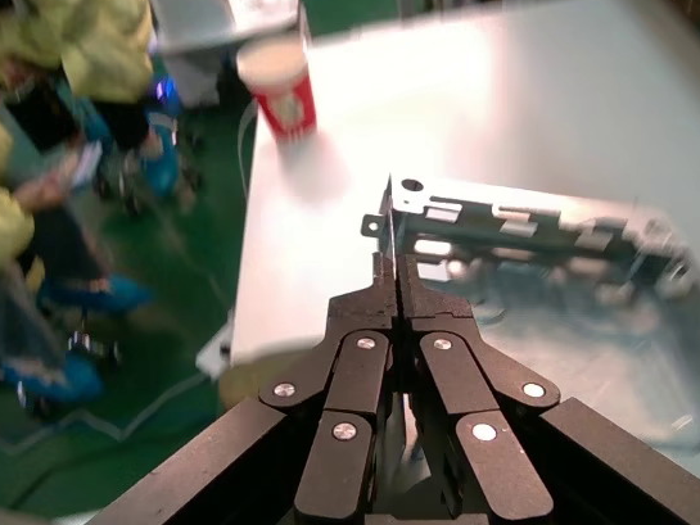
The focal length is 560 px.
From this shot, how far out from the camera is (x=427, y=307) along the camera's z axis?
133mm

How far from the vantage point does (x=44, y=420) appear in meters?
1.473

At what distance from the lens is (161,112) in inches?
91.67

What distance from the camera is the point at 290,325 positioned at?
0.537m

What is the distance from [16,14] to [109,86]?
0.900 ft

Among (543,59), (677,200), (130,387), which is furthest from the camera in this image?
(130,387)

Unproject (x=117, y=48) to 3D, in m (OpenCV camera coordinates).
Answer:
(-0.663, -0.612, 1.600)

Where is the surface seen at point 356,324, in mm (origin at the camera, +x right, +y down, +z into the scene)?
(1, 14, 125)

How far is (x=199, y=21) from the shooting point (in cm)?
216.3

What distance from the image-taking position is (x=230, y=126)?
2.155 metres

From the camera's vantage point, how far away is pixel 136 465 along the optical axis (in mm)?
1323

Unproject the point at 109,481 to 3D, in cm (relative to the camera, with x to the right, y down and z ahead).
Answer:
(-56.3, 51.6, 131.2)

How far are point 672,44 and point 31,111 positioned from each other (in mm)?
1558

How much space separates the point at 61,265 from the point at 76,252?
6.1 cm

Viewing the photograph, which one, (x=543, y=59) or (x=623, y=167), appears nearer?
(x=623, y=167)

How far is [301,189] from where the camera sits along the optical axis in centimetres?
66.7

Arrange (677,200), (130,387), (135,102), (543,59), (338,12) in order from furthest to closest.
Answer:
1. (338,12)
2. (135,102)
3. (130,387)
4. (543,59)
5. (677,200)

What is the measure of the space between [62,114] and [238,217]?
0.583m

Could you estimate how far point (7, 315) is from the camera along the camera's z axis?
43.48 inches

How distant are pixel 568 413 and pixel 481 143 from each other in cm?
59.4

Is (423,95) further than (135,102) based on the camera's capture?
No

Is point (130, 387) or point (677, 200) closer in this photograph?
point (677, 200)

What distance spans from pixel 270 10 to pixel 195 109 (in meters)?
0.505
